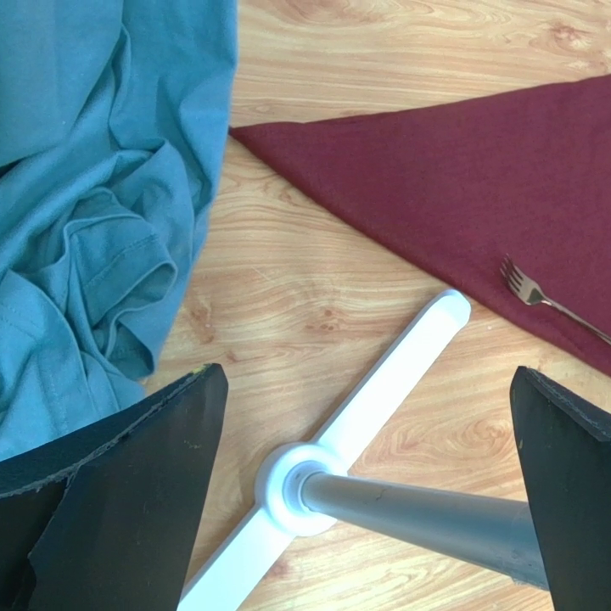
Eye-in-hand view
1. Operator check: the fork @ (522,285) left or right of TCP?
Right.
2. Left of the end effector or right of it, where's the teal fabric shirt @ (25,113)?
Going by the photo, left.
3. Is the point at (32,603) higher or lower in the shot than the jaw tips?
The point at (32,603) is lower in the shot.
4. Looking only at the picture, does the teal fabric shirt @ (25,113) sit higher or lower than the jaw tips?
The teal fabric shirt @ (25,113) is higher in the picture.
